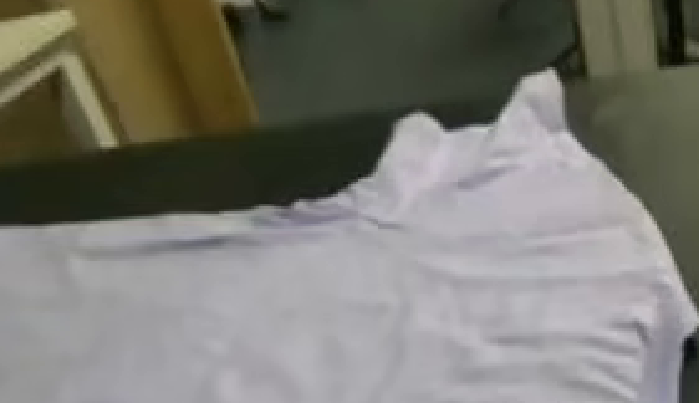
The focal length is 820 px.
the spot at pixel <60, 376> depth from viewpoint (millimetres)	460
closer: the spot at pixel <227, 220> or the spot at pixel <660, 210>	spot at pixel <660, 210>
nearer of the spot at pixel <319, 289> and the spot at pixel <652, 252>	spot at pixel <652, 252>
the spot at pixel <389, 200> distance from lens (millimetres)	527
depth reading for the spot at pixel <625, 6> (millimetres)	1239
